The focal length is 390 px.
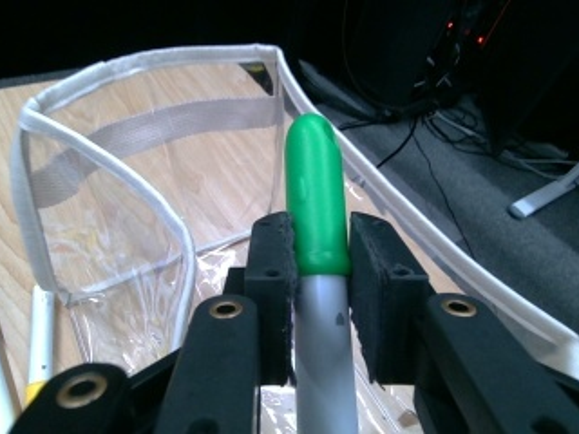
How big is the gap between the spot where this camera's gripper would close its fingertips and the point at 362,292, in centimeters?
2.7

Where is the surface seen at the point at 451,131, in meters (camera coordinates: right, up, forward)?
(0.769, 0.408, 1.868)

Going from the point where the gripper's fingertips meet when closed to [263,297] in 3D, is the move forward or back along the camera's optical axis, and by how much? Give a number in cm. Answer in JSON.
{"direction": "back", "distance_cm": 3.9}

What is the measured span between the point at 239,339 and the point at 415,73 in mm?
1748

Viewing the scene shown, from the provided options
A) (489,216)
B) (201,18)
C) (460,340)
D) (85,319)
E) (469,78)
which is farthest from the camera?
(469,78)

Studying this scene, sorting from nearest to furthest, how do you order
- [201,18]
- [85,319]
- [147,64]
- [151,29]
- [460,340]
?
[460,340]
[147,64]
[85,319]
[151,29]
[201,18]

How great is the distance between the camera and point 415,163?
5.406 ft

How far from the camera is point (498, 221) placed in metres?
1.52

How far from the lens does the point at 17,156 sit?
0.594 feet

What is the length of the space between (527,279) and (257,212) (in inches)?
50.70

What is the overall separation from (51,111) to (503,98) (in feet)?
6.32

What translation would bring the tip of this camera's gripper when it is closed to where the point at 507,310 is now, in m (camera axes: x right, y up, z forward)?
(0.077, -0.028, 0.041)

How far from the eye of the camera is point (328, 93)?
172.4 cm

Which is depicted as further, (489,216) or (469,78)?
(469,78)

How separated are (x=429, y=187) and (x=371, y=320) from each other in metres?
1.59

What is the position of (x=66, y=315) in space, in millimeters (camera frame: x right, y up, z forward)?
(-182, -81, 317)

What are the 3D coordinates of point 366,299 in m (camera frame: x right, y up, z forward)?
(0.016, -0.018, 0.084)

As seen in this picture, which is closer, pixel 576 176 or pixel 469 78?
pixel 576 176

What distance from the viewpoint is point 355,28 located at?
1.53 m

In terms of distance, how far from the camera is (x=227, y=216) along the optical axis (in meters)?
0.41

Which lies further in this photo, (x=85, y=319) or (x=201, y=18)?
(x=201, y=18)

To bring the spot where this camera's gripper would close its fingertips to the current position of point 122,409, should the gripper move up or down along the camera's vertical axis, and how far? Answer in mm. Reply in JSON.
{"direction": "down", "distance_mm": 19}

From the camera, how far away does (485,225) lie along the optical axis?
4.902 ft

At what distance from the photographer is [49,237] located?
0.23 metres

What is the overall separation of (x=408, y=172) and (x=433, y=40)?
52.2 cm

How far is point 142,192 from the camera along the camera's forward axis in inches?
6.48

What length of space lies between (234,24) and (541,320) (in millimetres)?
1436
